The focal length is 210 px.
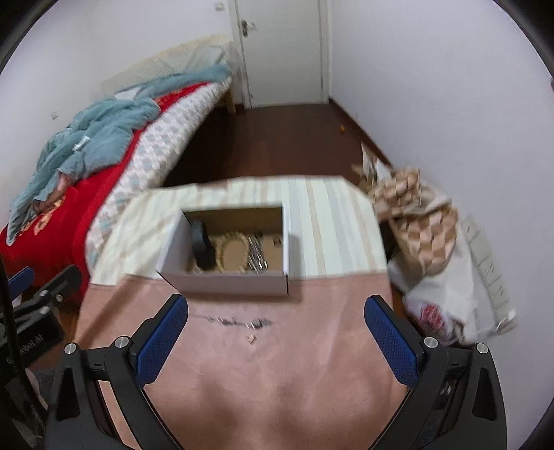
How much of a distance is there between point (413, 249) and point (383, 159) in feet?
2.795

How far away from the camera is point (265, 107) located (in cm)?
203.1

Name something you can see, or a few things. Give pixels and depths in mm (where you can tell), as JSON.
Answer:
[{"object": "white cardboard box", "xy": [225, 285], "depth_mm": 284}, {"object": "thin silver chain", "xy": [235, 322]}, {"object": "plastic bag", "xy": [446, 301], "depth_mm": 478}, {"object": "white door", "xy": [284, 48]}, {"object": "black watch", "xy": [203, 248], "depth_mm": 316}, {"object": "wooden bead bracelet", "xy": [232, 250]}]

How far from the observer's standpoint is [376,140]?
1.243m

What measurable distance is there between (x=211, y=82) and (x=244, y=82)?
2.260 ft

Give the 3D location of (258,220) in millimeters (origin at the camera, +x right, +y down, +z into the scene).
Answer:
(-29, -24, 352)

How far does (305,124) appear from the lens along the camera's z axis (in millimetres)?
1665

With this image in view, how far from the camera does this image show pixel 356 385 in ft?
0.705

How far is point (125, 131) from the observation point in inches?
23.70

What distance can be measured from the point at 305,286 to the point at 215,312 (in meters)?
0.141

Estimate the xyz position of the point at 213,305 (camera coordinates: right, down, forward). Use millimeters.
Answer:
(-94, 106, 304)

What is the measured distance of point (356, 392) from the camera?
20.9 centimetres

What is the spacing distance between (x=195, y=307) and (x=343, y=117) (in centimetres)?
202.2

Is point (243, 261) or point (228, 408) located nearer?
point (228, 408)

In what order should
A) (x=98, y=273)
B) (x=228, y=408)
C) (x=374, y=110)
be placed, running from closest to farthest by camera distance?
(x=228, y=408)
(x=98, y=273)
(x=374, y=110)

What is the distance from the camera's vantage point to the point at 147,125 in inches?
29.30

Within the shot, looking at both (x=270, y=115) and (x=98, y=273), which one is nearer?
(x=98, y=273)

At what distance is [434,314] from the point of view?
0.486 meters
